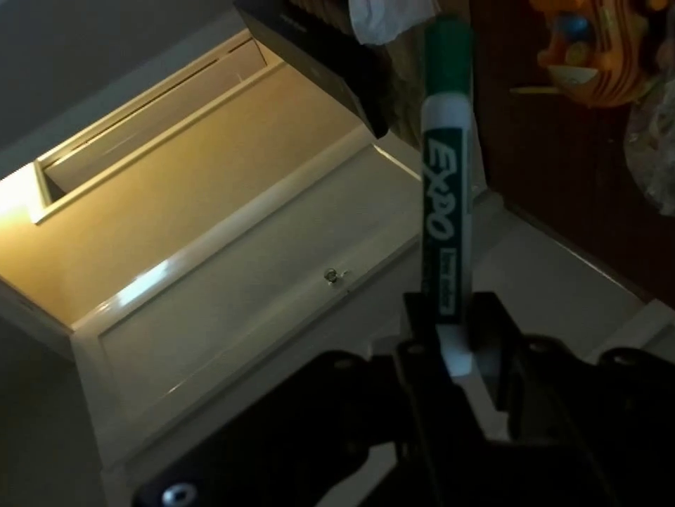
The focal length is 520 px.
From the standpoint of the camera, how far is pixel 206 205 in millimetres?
2963

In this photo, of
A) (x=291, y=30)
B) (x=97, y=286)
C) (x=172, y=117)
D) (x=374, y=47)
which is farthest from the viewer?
(x=172, y=117)

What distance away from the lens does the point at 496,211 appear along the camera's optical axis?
215.4 cm

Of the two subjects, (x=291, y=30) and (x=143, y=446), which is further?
(x=143, y=446)

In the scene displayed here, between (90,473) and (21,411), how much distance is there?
0.568 meters

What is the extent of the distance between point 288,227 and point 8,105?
1211 mm

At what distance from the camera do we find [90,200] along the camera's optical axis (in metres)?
3.320

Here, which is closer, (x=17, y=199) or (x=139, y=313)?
(x=139, y=313)

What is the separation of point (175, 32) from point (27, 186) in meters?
2.225

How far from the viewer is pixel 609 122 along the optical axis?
485 mm

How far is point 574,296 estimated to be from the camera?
6.481 ft

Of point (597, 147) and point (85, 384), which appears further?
point (85, 384)

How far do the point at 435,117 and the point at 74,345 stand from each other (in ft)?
8.461

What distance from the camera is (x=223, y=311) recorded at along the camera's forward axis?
7.454 feet

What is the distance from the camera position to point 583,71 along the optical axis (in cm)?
38.9

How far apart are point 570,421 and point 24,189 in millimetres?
4161

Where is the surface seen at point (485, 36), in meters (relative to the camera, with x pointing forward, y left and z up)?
(0.561, -0.163, 0.238)

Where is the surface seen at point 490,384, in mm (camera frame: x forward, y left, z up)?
(141, -42, -36)

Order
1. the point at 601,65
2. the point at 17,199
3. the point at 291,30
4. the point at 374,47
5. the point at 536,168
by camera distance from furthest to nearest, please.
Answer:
the point at 17,199 → the point at 291,30 → the point at 374,47 → the point at 536,168 → the point at 601,65

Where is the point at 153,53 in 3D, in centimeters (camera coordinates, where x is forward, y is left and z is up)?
(199.4, 69.4, 75.6)

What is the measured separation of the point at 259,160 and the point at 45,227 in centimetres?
136.5

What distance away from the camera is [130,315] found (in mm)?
2422

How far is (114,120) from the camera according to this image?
3858 millimetres
